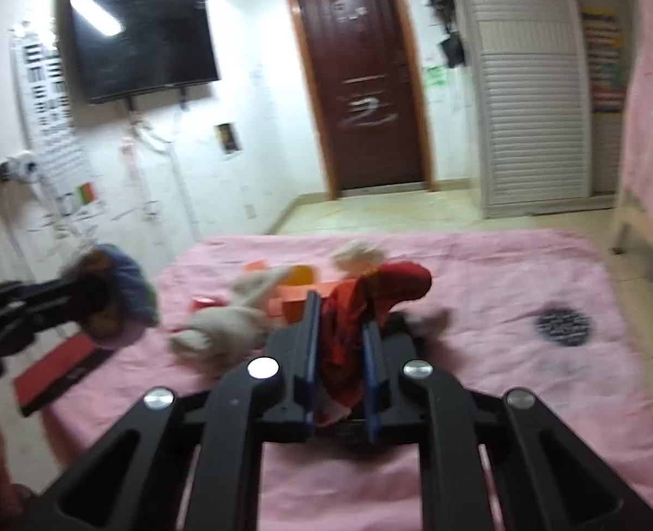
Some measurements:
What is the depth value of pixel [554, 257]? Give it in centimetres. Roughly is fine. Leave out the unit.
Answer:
30
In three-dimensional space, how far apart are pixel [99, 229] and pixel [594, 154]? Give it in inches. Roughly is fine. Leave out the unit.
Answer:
107
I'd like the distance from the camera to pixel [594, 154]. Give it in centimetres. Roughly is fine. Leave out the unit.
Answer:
160
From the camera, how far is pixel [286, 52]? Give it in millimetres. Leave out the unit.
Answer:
2275
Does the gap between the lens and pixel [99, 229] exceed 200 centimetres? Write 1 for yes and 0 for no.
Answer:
0
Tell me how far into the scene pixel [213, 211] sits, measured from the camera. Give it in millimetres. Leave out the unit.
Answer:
1770
